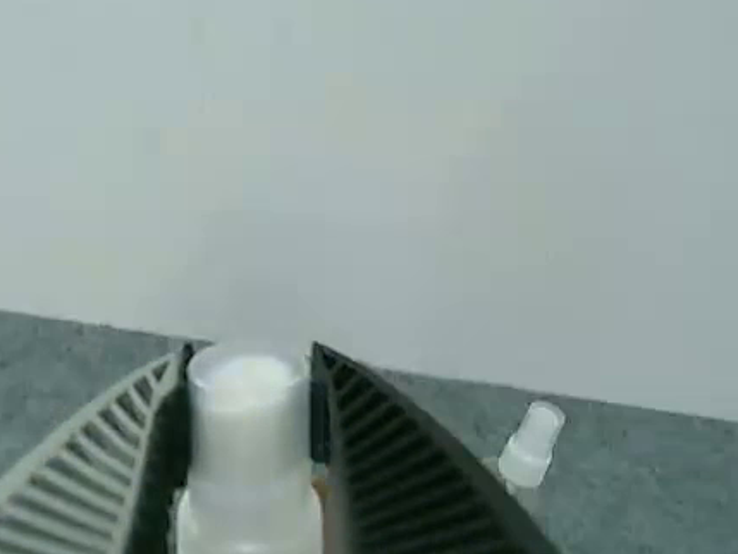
What depth does the camera see the spot at pixel [467, 221] at, in cm? 55.6
quick q: the spot at pixel [141, 217] farther from cam than the spot at pixel [685, 264]? No
For this image, is the spot at pixel [401, 100] less than 21 centimeters away from the camera? No
Is the gap between the camera and the spot at pixel [315, 179] smaller than 100 centimeters? Yes
which of the spot at pixel [133, 413] and the spot at pixel [580, 196] does the camera see from farther away spot at pixel [580, 196]
How far is it from the spot at pixel [401, 100] over to the spot at pixel [141, 217], in cm? 18.7
